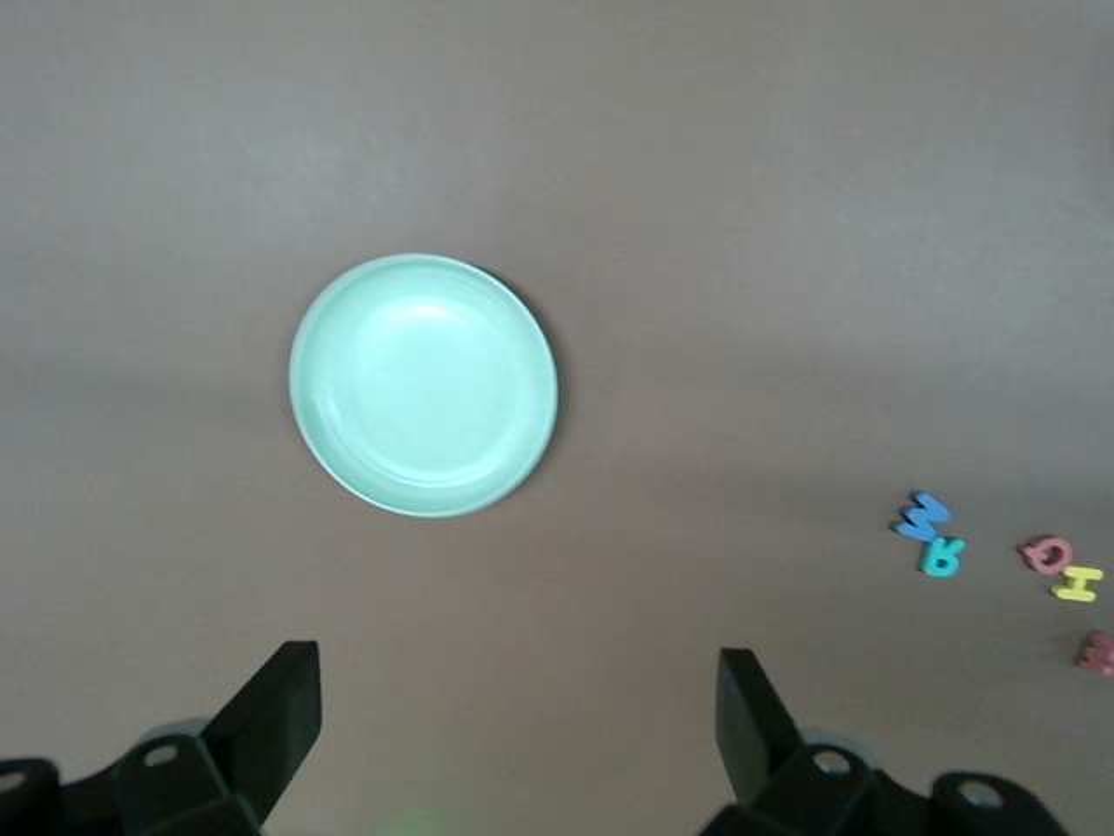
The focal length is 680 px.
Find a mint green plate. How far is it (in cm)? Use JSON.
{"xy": [423, 385], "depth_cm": 52.8}
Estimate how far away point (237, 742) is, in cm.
11.7
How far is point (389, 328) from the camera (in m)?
0.52
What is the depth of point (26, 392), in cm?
53.3
